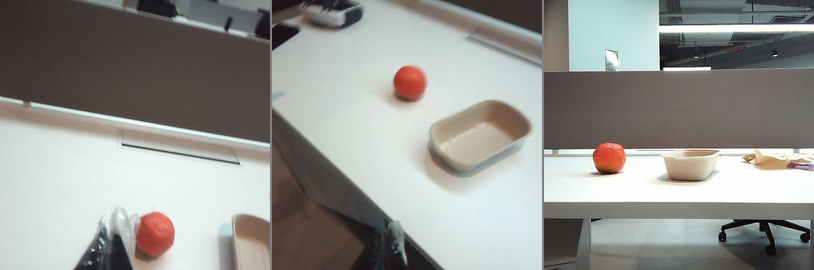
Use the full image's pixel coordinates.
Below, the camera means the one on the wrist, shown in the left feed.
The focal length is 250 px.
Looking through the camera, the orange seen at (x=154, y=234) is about 43.1 centimetres away.
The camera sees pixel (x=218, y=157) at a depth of 79.9 centimetres.
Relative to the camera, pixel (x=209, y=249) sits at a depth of 50.4 centimetres.
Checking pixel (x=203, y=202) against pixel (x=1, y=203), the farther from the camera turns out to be pixel (x=203, y=202).
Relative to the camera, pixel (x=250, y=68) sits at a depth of 73.4 centimetres.
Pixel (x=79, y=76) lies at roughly 75.5 centimetres from the camera.
